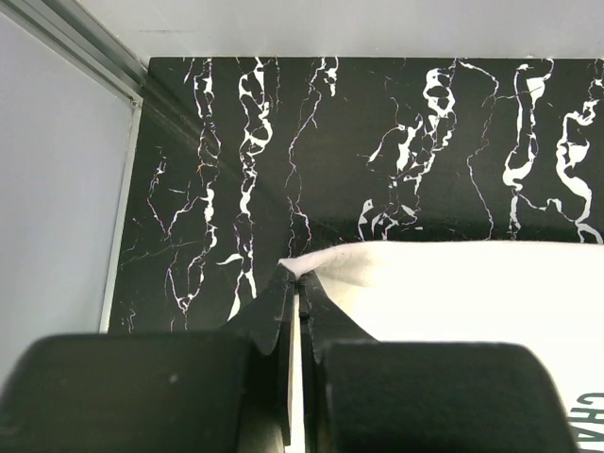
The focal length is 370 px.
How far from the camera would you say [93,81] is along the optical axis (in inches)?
12.97

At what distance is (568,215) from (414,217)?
0.376 feet

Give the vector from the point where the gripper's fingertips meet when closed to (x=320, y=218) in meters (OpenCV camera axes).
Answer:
(0.016, -0.029, 0.160)

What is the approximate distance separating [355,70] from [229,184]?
0.149 meters

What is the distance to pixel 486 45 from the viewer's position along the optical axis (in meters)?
0.289

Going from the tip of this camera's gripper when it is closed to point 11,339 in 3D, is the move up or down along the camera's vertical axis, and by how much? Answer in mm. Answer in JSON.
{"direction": "down", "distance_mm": 65}

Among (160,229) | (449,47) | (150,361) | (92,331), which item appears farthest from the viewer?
(92,331)

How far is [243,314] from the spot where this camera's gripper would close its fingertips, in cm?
5.6

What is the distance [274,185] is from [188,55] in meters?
0.156

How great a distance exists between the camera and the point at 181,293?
0.320 m

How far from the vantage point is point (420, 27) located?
0.277 meters

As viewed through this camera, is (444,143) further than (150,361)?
Yes

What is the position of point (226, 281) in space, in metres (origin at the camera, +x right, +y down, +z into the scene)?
(-0.065, 0.044, 0.314)

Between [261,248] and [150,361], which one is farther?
[261,248]

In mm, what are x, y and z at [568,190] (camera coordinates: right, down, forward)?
(205, -31, 281)

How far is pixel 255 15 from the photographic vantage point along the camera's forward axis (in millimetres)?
282

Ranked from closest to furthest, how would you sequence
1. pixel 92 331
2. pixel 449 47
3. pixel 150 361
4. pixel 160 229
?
1. pixel 150 361
2. pixel 449 47
3. pixel 160 229
4. pixel 92 331

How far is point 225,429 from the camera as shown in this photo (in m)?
0.040

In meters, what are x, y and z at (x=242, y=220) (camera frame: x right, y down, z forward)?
(-0.053, -0.008, 0.319)

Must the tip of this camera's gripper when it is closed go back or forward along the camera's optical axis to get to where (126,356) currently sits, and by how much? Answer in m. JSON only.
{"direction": "back", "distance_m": 0.115}

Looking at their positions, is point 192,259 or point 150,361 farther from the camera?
point 192,259

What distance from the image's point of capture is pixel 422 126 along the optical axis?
305 mm

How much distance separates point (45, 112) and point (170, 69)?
0.116 meters

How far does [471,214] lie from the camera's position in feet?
0.952

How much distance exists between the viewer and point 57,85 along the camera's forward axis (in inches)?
11.60

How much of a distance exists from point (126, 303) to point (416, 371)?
34.2cm

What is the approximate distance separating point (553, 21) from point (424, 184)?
0.141 m
